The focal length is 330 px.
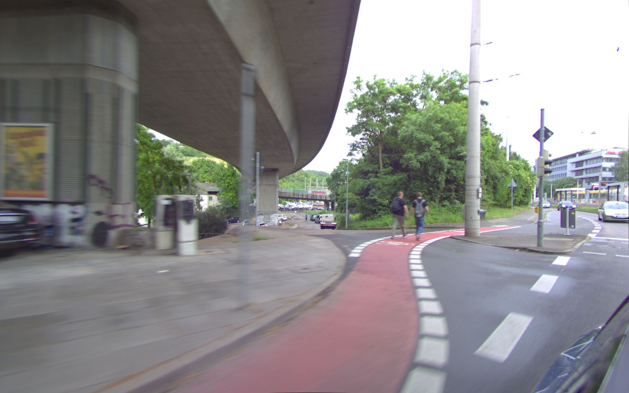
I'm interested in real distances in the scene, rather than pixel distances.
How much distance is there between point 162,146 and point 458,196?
5655cm

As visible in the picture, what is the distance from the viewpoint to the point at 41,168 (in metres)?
8.18

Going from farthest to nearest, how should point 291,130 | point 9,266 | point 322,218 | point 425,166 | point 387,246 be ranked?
point 322,218, point 291,130, point 425,166, point 387,246, point 9,266

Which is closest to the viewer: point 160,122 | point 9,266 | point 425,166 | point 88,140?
point 9,266

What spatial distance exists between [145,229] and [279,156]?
1492 inches

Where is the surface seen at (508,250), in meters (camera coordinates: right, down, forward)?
(5.77, 1.62, 9.47)

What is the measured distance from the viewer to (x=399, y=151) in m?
32.0

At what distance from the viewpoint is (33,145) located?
8219 mm

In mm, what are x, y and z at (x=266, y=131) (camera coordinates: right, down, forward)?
(-3644, -4942, 27180)

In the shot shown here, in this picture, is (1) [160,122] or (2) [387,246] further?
(1) [160,122]

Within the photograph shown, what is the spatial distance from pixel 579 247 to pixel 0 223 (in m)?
15.0

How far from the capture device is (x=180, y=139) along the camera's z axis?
96.6ft

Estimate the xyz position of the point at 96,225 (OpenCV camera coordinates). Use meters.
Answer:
(-5.53, 0.83, 8.41)

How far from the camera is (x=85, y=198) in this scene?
8254 mm

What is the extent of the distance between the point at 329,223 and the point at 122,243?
3181 cm

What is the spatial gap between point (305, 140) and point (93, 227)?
39.7m

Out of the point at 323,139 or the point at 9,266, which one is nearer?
the point at 9,266

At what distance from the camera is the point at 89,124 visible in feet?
27.2

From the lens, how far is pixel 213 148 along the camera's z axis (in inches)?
1406

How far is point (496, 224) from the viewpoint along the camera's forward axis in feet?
68.3

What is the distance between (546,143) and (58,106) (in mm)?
13798

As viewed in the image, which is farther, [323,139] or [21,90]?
[323,139]

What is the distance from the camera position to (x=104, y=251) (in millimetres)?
8199
